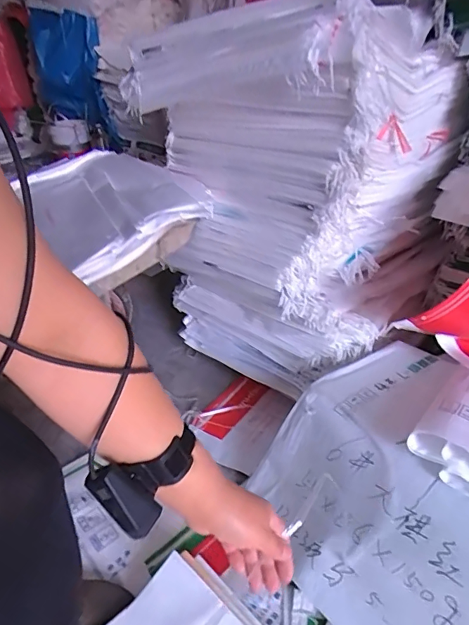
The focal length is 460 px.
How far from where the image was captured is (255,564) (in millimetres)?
536

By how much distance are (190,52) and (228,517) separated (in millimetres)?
969

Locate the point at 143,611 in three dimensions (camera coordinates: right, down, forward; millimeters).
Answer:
(-148, 486, 744)

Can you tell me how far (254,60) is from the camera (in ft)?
2.814

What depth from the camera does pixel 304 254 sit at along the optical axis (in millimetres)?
946

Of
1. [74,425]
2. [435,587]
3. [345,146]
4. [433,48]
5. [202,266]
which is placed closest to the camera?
[74,425]

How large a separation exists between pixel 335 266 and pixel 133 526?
739mm

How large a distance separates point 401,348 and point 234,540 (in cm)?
72.9

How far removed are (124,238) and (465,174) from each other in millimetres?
831

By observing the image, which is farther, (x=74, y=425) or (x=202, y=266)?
(x=202, y=266)

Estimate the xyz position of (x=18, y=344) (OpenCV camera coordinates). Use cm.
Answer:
(-15.6, 2.3, 33.5)

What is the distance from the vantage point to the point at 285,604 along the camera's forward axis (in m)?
0.778

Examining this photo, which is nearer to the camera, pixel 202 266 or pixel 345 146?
pixel 345 146

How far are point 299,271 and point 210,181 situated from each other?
354 mm

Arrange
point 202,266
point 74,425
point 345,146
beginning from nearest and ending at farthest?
1. point 74,425
2. point 345,146
3. point 202,266

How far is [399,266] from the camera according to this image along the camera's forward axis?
4.052 ft

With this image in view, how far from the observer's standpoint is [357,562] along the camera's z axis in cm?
73.0

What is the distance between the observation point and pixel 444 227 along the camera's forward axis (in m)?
1.117

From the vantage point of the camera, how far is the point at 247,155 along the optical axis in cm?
106.1

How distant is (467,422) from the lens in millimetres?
744

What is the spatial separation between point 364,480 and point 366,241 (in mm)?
513

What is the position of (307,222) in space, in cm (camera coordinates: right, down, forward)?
(15.1, -18.5, 94.2)

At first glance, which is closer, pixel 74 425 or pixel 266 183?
pixel 74 425
